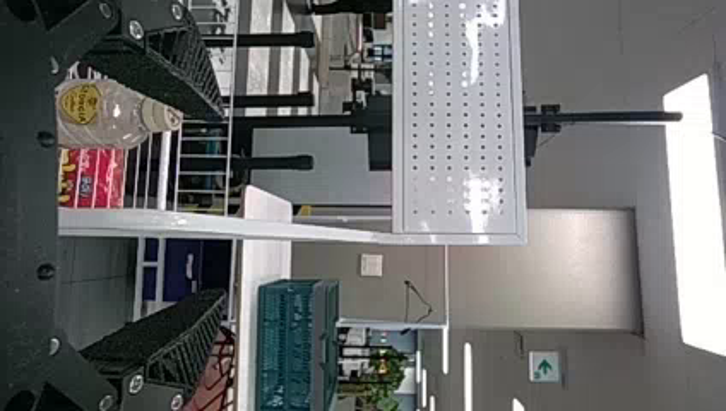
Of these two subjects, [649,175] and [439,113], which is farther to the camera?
[649,175]

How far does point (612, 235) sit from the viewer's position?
2128 mm

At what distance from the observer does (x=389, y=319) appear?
2.10m

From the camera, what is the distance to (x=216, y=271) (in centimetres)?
175.3

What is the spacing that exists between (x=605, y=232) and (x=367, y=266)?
1.39 m

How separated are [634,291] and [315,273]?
1822 mm

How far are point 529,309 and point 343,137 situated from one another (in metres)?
1.48

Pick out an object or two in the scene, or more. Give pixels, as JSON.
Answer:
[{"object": "pale-capped clear bottle", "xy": [115, 112]}]

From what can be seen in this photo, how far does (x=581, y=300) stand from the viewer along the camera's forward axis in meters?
2.10

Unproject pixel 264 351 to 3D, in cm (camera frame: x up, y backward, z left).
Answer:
(-51.0, -127.7, 35.9)

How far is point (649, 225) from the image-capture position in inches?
79.96

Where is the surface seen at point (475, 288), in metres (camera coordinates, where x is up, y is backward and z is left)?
(-0.485, -2.126, -0.610)

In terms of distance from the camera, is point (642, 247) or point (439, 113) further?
point (642, 247)

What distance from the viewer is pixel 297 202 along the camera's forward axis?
7.373ft

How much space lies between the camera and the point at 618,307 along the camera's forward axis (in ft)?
6.84

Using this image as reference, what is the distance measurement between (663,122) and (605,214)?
84.0 cm

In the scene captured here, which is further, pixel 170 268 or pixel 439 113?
pixel 170 268

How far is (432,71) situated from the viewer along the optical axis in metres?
0.56
